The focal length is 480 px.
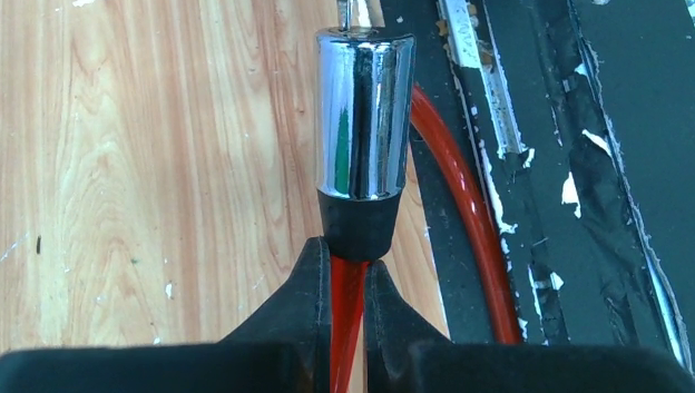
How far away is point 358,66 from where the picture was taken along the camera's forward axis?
0.108 m

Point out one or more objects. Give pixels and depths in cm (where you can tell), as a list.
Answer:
- chrome lock cylinder [363, 117]: 11.2 cm
- red cable [350, 313]

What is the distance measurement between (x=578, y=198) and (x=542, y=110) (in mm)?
48

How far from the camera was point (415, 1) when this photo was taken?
11.26 inches

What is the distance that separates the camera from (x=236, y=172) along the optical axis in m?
0.259

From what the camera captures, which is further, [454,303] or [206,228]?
[206,228]

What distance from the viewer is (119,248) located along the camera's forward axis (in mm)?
259

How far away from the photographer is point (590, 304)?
21.5 centimetres

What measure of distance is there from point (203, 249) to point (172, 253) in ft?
0.057

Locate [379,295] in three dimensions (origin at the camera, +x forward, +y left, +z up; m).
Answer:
(0.107, -0.007, -0.022)

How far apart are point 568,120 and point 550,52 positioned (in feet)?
0.126

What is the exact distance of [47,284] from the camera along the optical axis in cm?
26.1

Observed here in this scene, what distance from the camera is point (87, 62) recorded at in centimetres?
29.1

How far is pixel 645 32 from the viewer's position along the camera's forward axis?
0.777 ft

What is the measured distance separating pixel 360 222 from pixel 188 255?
0.512 ft

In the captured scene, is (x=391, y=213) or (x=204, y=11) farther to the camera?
(x=204, y=11)

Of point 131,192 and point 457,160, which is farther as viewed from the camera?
point 131,192

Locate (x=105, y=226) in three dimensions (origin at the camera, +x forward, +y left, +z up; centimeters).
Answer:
(26.4, 13.2, -1.6)
